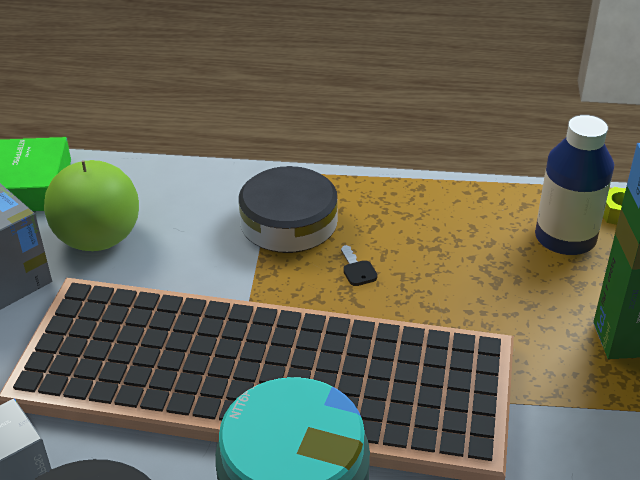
What's the z-distance of the can at (288,209) from the camera?

81.9 cm

What's the camera's distance to the key at (357,269)?

80.8 cm

What's the depth to point (22,456)?

63.6 cm

The keyboard at (241,345) to the bottle at (575,188), how far?

29.3 cm

Which has the larger distance to the camera, point (331,205) or point (17,365)?

point (331,205)

depth from camera for point (146,353)

72.0 cm

What's the spatial distance between the can at (288,209) and the key at (357,269)?

7.7 cm

